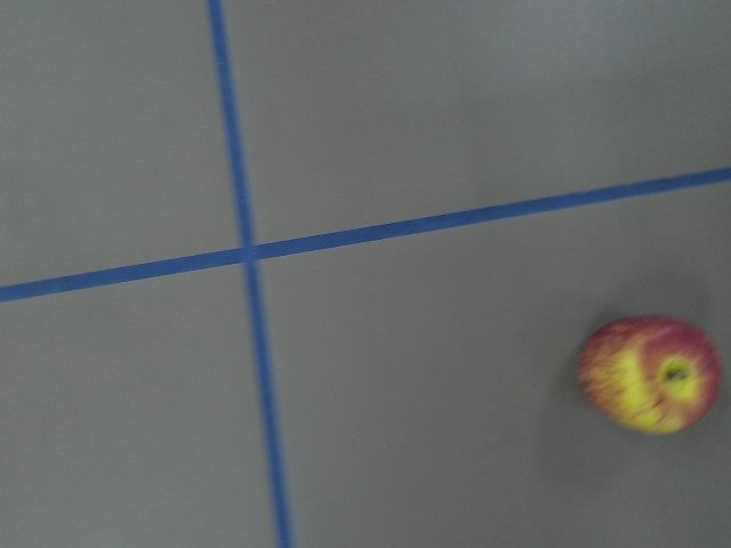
the spot at pixel (276,499) z-depth (cm): 34
the spot at pixel (22,389) camera depth (cm): 34
the spot at pixel (549,231) z-depth (cm): 37
depth of the spot at pixel (639,284) (cm): 37
the spot at pixel (5,329) z distance from camera (cm): 34
the spot at pixel (5,329) to the spot at pixel (210,125) dist (cm): 19
the spot at pixel (210,125) camera range (cm): 36
straight-line distance the spot at pixel (549,231) to the spot at pixel (639,284) (cm): 7
